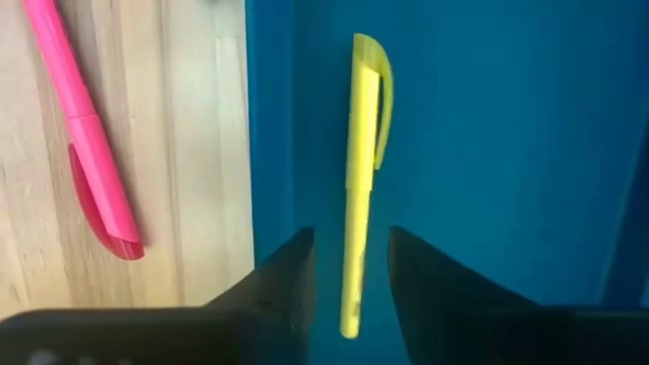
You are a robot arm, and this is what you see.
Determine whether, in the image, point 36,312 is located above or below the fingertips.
Below

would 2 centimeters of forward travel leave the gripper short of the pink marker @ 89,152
Yes

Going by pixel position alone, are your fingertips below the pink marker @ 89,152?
Yes

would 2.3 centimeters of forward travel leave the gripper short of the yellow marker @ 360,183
Yes

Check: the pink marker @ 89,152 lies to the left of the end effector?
Yes

